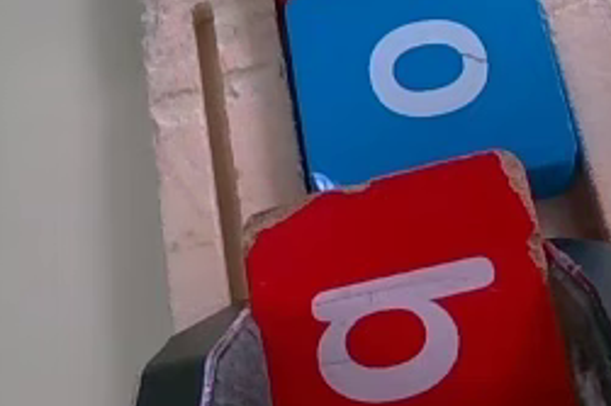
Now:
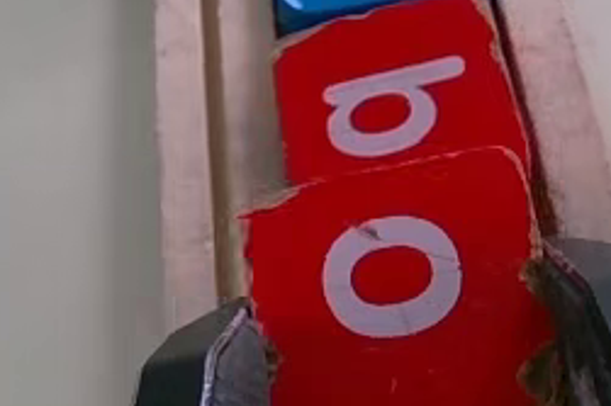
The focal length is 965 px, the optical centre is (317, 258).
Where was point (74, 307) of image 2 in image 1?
out of view
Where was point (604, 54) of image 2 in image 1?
out of view
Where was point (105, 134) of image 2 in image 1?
[104, 347]
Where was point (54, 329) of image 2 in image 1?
out of view
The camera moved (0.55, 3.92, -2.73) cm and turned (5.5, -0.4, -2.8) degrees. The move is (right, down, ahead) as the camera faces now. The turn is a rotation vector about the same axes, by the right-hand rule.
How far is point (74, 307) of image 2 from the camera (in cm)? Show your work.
In image 1: out of view, so can't triangulate
Depth ≈ 12.9 cm
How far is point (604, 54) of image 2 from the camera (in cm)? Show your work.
In image 1: out of view, so can't triangulate
Depth ≈ 14.3 cm
